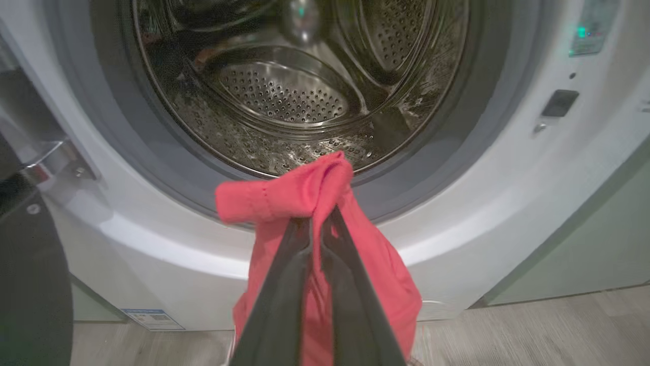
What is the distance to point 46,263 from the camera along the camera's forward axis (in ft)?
0.610

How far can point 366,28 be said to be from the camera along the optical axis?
0.475 meters

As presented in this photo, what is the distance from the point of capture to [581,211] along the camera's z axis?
0.292 meters

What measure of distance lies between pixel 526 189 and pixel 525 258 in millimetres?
155

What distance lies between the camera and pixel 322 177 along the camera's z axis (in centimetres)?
10.3

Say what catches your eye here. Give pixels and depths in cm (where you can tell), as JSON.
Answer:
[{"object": "washing machine door", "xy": [25, 284]}, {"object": "clothes", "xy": [309, 193], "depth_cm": 9.9}, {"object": "open steel drum", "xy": [284, 96], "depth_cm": 57.0}]

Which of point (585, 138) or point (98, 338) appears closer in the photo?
point (585, 138)

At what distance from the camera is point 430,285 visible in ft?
1.240

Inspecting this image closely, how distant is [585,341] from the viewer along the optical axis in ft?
1.634

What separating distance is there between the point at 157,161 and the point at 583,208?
469 millimetres

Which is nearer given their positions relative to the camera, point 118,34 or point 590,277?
point 118,34

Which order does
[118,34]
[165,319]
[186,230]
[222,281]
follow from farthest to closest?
1. [165,319]
2. [222,281]
3. [186,230]
4. [118,34]

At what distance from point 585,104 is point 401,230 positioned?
0.206 meters

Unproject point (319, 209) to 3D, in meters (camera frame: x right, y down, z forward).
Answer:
(-0.002, 0.013, 0.098)

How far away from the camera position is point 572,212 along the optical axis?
0.887 feet

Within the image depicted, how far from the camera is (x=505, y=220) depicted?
10.65 inches

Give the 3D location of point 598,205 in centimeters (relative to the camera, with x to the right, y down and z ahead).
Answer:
(32.3, 3.6, 27.8)

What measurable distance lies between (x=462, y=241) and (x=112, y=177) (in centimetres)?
37.5
